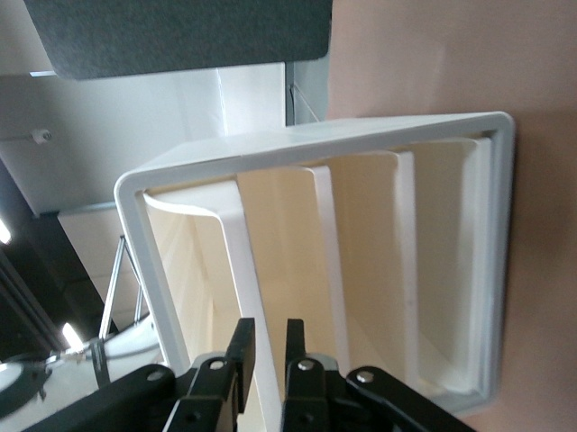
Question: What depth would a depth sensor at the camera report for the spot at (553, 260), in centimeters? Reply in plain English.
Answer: About 25.7 centimeters from the camera.

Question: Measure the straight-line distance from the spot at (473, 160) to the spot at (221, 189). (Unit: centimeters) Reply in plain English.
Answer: That's roughly 20.4 centimeters.

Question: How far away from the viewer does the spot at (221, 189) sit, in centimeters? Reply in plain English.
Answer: 22.7 centimeters or so.

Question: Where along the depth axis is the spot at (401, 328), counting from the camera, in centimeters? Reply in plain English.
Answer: The spot at (401, 328) sits about 31.6 centimeters away.

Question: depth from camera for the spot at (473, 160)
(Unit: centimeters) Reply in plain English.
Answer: The spot at (473, 160) sits about 28.3 centimeters away.

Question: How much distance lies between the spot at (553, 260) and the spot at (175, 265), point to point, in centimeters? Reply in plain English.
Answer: Looks like 30.0 centimeters.

